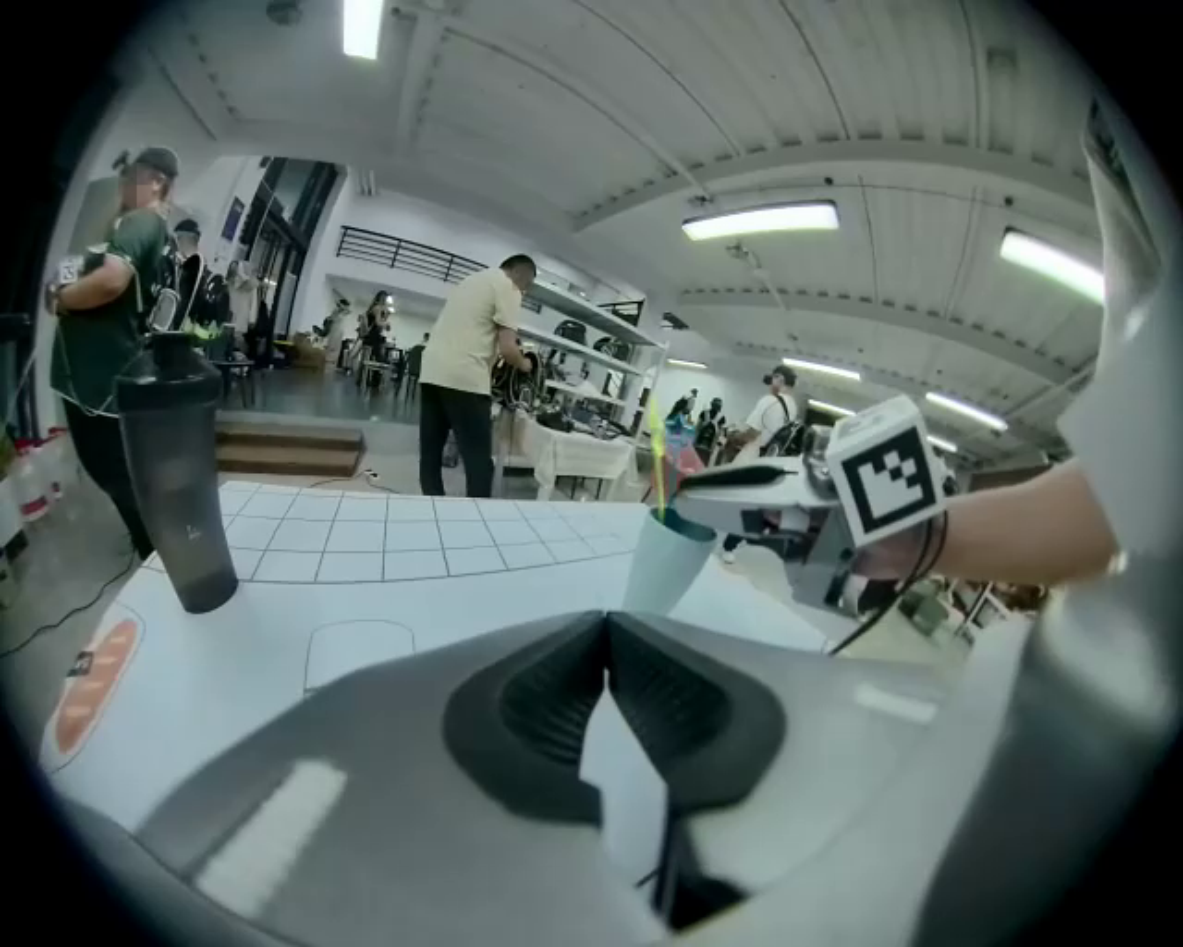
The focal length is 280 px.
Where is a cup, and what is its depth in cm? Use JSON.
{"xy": [671, 553], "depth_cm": 25.7}
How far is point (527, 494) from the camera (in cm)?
245.1
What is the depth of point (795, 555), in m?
0.19
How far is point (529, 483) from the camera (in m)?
2.70
